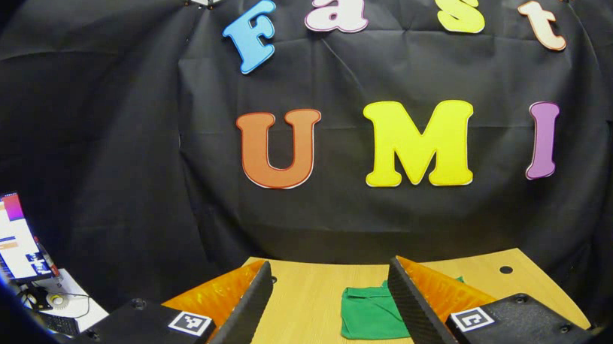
Question: please estimate depth for the green cloth shirt near (371, 314)
Report lengths in centimeters.
Answer: approx. 53.6 cm

Question: How far away from the viewer does the surface at (328, 1) sit in centimeters?
Answer: approx. 55.7 cm

Question: Compute the depth of the surface at (466, 246) in camera coordinates. Report lengths in centimeters.
Answer: approx. 59.0 cm

Question: Give me the range from the camera to the surface at (154, 230). Report lengths in centimeters.
Answer: approx. 72.4 cm

Question: Is the surface at (392, 315) less than 100 cm away from where the picture was taken?
Answer: yes

Question: Between the surface at (244, 118) and the surface at (386, 138), what's closest to the camera?
Answer: the surface at (386, 138)

Question: Checking: how far is the surface at (343, 46) from my camera right now in centimeters?
Answer: approx. 57.0 cm

Question: How far are the surface at (154, 230) and the green cloth shirt near (371, 314) from each other in centimeters?
Answer: approx. 77.3 cm

